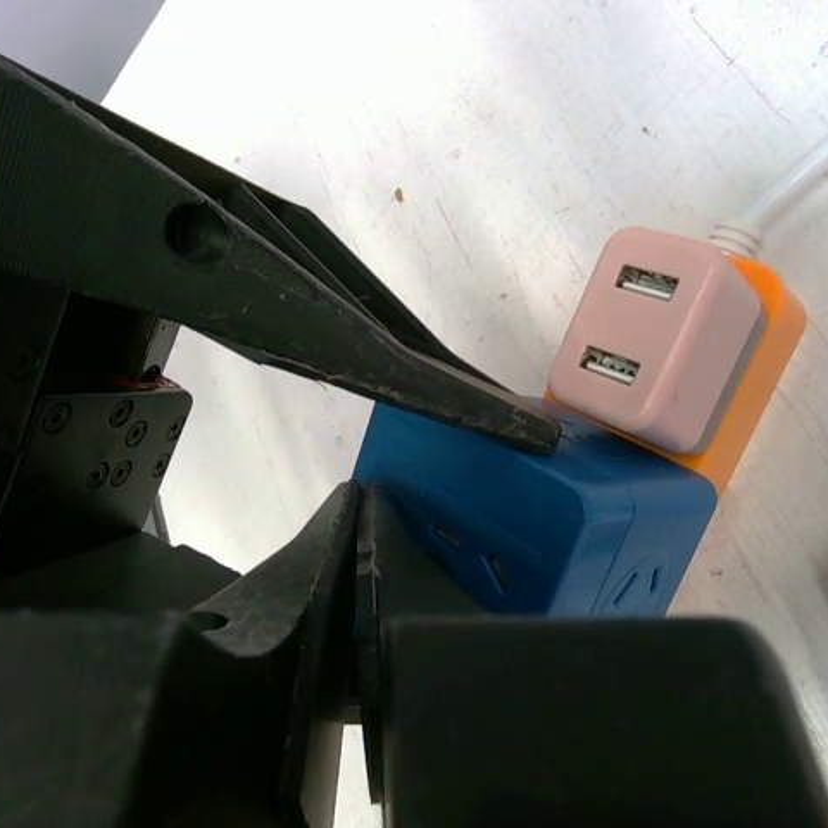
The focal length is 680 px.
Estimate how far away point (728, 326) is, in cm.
13.9
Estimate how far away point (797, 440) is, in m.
0.18
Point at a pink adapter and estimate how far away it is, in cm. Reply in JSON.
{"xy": [668, 326], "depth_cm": 13.1}
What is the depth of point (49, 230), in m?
0.08
